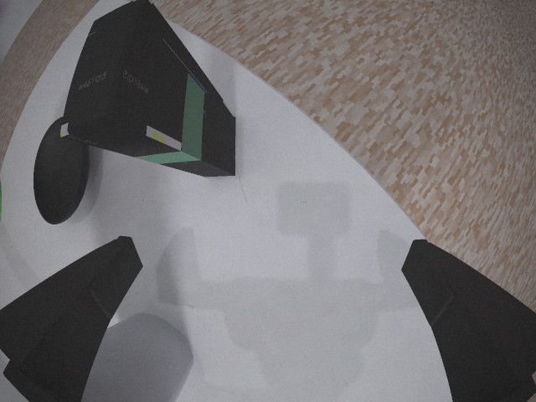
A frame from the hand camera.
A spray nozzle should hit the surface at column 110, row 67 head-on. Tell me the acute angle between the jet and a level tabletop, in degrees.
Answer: approx. 90 degrees
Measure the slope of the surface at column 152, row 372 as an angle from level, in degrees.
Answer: approx. 87 degrees
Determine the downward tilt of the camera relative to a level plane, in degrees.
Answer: approx. 84 degrees
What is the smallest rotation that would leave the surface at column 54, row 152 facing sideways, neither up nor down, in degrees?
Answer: approx. 53 degrees
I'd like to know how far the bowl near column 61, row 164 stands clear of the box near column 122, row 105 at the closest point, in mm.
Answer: approx. 90mm
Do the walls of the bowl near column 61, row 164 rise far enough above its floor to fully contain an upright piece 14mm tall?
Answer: yes
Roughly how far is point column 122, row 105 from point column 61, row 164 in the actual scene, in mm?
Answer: approx. 197mm
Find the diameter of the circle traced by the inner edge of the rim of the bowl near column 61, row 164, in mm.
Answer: approx. 87mm
